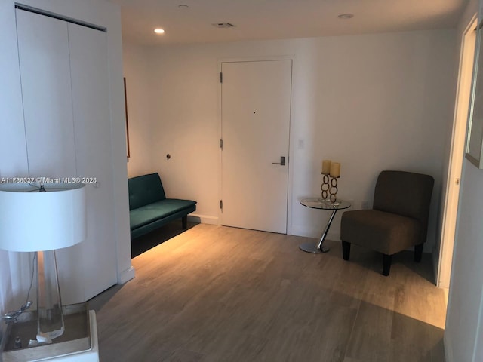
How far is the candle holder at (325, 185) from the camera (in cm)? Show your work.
Opposite edges: (326, 174), (324, 200)
True size: about 29.1 cm
Apparent size = sqrt((326 - 324)^2 + (200 - 174)^2) = 26 px
Focal length: about 390 px
Depth = focal length * true size / apparent size = 390 * 29.1 / 26 = 436.5 cm
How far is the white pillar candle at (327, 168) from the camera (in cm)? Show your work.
Opposite edges: (327, 159), (325, 174)
True size: about 15.7 cm
Apparent size = sqrt((327 - 325)^2 + (174 - 159)^2) = 15 px
Depth = focal length * true size / apparent size = 390 * 15.7 / 15 = 408.2 cm
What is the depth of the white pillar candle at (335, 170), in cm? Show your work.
Opposite edges: (335, 162), (334, 177)
True size: about 15.8 cm
Apparent size = sqrt((335 - 334)^2 + (177 - 162)^2) = 15 px
Depth = focal length * true size / apparent size = 390 * 15.8 / 15 = 410.8 cm
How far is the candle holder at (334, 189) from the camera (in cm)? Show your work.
Opposite edges: (334, 177), (332, 202)
True size: about 28.5 cm
Apparent size = sqrt((334 - 332)^2 + (202 - 177)^2) = 25 px
Depth = focal length * true size / apparent size = 390 * 28.5 / 25 = 444.6 cm
